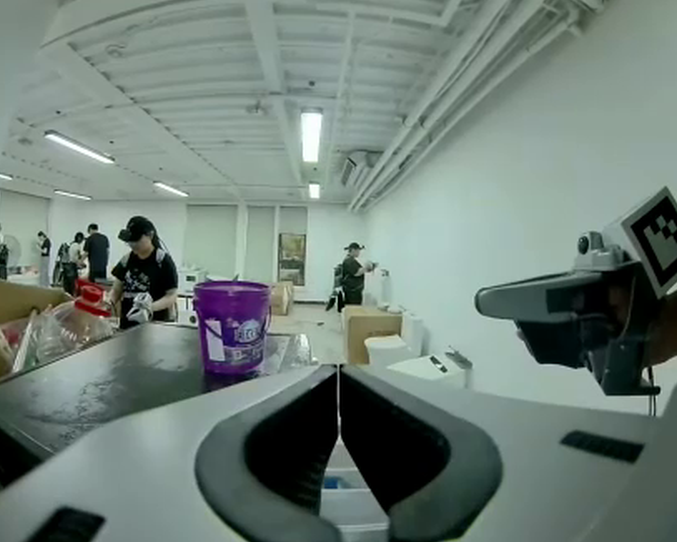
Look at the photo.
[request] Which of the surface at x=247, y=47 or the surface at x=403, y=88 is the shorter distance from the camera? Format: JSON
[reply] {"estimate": "surface at x=247, y=47"}
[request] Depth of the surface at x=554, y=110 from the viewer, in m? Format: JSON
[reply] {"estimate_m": 1.0}
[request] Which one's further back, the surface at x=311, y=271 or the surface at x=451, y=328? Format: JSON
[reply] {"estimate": "surface at x=311, y=271"}
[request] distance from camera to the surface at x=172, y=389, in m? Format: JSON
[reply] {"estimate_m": 0.4}
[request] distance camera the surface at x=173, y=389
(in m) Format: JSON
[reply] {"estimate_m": 0.4}
